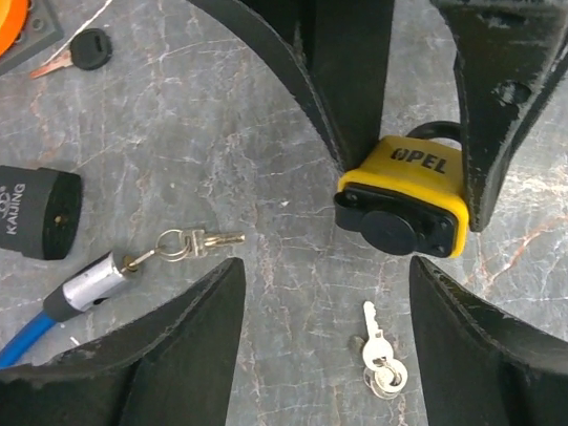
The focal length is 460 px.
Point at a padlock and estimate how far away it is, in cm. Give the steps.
Location: (35, 196)
Endpoints: (7, 249), (21, 168)
Size in pixels = sqrt((21 - 7)^2 + (249 - 168)^2) = 82 px
Physical size ≈ 5.1 cm
Depth = focal length * physical size / size in pixels = 460 * 5.1 / 82 = 28.6 cm
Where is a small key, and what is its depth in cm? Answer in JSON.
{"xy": [87, 52], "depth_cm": 30.1}
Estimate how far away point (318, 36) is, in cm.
13.2
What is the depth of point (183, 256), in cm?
28.5
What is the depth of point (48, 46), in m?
0.31
